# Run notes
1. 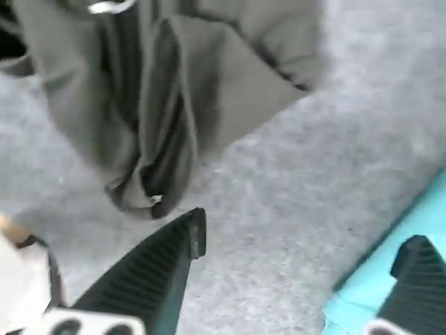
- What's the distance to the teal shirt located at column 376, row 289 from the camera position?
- The camera is 214mm from the teal shirt located at column 376, row 289.
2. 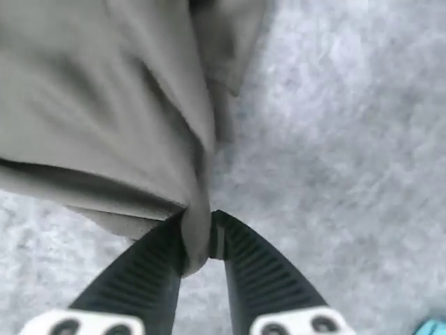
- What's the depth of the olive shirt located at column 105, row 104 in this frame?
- The depth is 119mm.
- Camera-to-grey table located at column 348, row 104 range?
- I'd say 125mm.
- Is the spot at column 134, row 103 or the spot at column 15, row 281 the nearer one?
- The spot at column 134, row 103 is closest.
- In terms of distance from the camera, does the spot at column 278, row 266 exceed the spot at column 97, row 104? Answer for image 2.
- no
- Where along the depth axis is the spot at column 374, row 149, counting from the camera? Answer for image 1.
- Roughly 199mm.
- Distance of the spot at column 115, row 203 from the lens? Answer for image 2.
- 131mm or so.
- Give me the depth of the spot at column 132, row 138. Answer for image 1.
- Depth: 177mm.
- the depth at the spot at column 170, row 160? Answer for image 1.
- The spot at column 170, row 160 sits about 184mm away.
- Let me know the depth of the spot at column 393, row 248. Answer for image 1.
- The spot at column 393, row 248 sits about 209mm away.
